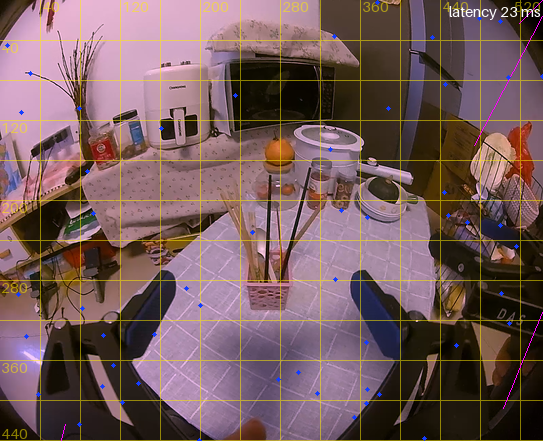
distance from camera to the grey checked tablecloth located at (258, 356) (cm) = 29.9
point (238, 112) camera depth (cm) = 61.6
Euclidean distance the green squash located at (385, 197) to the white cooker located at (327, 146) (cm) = 22.1
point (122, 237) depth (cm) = 66.6
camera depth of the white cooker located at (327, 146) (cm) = 54.8
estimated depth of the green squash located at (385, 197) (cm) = 51.3
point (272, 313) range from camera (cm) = 36.5
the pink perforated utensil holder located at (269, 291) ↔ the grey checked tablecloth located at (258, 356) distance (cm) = 12.1
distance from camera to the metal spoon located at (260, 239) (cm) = 35.1
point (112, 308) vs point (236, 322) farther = point (112, 308)
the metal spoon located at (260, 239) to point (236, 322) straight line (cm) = 16.6
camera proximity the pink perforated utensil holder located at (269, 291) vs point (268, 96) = pink perforated utensil holder located at (269, 291)
